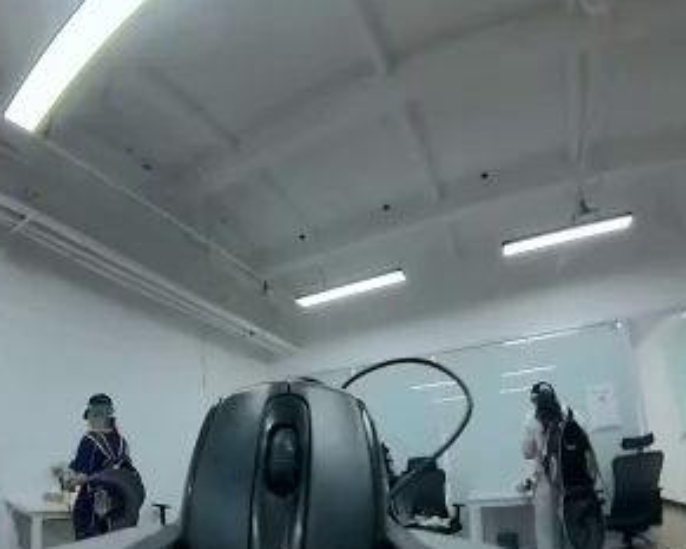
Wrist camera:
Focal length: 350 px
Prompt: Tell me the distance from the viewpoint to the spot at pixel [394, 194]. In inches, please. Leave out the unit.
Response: 149.0

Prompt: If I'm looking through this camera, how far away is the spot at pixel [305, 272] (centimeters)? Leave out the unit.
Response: 468.4

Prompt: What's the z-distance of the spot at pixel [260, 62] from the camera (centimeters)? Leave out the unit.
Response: 247.4

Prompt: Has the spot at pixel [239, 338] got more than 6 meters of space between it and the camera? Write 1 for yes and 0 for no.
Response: 0

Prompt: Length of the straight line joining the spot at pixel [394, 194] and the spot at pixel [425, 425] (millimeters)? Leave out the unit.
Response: 2528

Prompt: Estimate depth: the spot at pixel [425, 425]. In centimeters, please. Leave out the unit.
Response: 377.6

